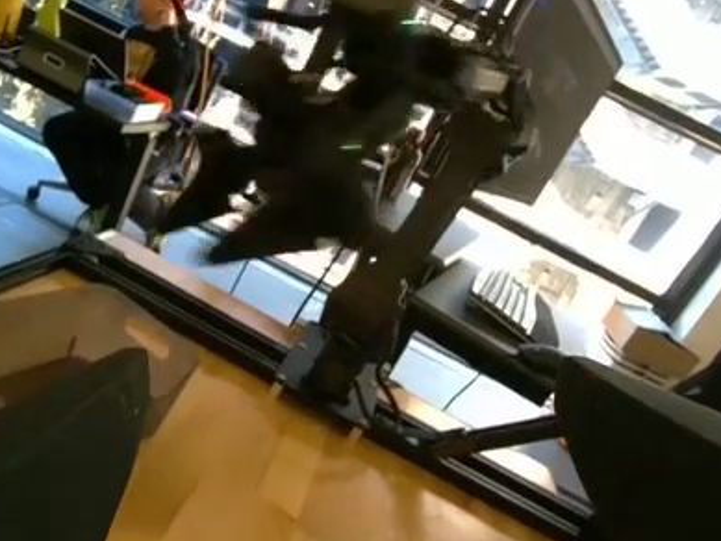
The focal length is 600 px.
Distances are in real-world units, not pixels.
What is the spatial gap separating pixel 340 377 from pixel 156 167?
1.97 m

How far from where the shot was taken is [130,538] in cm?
44.2

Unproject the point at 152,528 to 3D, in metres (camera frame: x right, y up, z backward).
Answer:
(-0.166, -0.207, -0.460)

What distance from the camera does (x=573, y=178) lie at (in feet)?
11.72

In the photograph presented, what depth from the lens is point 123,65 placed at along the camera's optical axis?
6.948 feet

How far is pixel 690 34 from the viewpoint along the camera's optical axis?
3.33 metres

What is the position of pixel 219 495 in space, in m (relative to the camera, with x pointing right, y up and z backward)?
(-0.129, -0.205, -0.532)

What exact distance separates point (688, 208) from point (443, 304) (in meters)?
2.92

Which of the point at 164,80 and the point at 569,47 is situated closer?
the point at 569,47

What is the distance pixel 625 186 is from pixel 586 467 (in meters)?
3.78

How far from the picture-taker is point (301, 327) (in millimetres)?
897

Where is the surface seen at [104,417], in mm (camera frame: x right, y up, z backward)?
(-37, -21, -82)

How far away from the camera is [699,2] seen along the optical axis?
3.29 m

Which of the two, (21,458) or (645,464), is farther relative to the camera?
(645,464)

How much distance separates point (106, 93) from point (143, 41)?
572 millimetres

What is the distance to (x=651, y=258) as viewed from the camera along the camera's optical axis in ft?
11.88

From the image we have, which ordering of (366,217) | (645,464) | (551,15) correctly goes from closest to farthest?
(645,464) → (366,217) → (551,15)

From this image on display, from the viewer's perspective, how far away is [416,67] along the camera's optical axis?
410 millimetres

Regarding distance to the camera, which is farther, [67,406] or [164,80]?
[164,80]

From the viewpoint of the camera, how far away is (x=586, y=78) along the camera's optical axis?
125.8 cm

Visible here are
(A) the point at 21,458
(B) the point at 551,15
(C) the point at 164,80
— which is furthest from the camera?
(C) the point at 164,80

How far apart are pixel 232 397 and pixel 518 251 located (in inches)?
124.40

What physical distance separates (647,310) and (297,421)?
341.2cm
